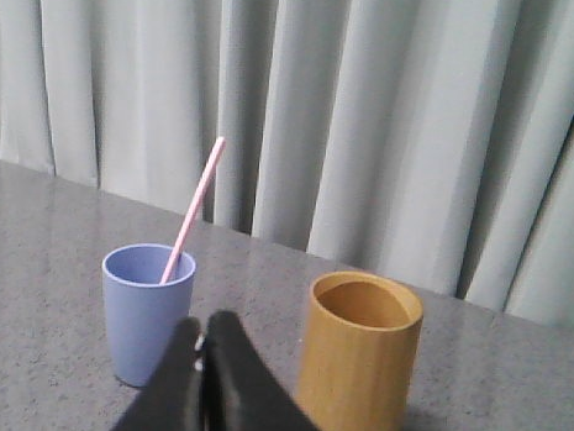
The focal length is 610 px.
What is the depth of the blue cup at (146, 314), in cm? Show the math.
Actual size ≈ 6.8 cm
Edge pixels: (105, 314), (187, 314)
Apparent size = 187 − 105 = 82 px
Distance = focal length × actual size / apparent size = 610 × 6.8 / 82 = 50.6 cm
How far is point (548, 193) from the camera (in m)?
0.655
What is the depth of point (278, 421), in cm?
7.7
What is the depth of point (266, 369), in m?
0.091
